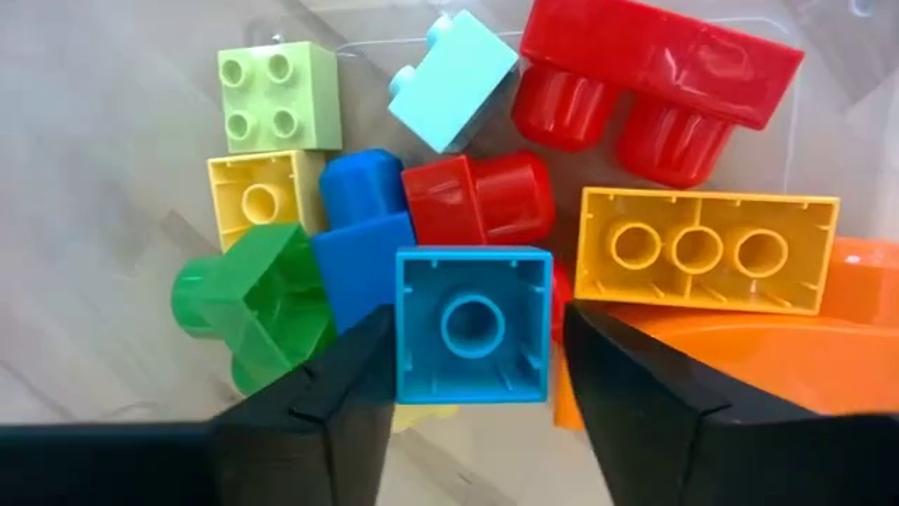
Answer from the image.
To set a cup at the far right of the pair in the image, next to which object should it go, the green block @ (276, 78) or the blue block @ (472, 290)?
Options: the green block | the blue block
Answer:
the blue block
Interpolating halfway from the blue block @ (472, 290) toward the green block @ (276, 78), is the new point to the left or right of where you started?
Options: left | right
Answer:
left
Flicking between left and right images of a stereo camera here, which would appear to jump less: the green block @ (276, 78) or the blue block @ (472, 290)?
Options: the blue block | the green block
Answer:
the green block
